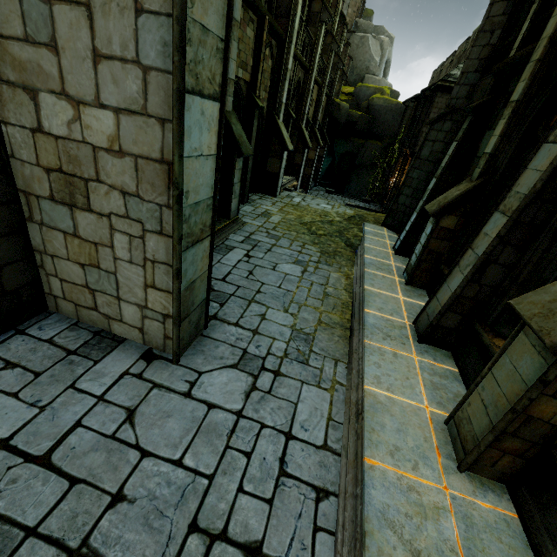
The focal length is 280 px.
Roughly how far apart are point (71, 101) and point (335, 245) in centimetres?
842

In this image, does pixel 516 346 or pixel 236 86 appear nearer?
pixel 516 346

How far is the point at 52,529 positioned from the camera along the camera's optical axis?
2.50 m

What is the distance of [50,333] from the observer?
439cm

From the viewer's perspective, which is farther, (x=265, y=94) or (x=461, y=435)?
(x=265, y=94)

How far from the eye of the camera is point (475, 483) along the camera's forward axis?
3.29 m

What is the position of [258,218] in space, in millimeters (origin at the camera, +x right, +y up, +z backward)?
(-793, 2415, -11281)

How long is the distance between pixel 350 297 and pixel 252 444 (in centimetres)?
454

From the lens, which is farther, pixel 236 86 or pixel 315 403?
pixel 236 86

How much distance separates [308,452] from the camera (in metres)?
3.54

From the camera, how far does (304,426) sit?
383cm

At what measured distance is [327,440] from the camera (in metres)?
3.71

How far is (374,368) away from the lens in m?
4.64

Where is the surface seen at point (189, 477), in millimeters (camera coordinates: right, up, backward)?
(-978, -2180, -3053)

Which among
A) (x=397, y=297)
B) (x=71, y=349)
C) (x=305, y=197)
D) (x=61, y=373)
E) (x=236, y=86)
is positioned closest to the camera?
(x=61, y=373)

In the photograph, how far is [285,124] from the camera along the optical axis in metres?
16.2

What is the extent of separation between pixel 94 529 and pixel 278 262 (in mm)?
6450

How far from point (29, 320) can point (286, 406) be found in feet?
14.3

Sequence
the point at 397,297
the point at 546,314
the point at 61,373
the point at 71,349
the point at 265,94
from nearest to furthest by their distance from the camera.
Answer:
the point at 546,314, the point at 61,373, the point at 71,349, the point at 397,297, the point at 265,94

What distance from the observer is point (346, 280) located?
312 inches

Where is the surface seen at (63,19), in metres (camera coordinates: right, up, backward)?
(-2.10, 2.53, -2.72)

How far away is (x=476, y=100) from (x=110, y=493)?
40.9 ft

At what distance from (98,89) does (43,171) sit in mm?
1426
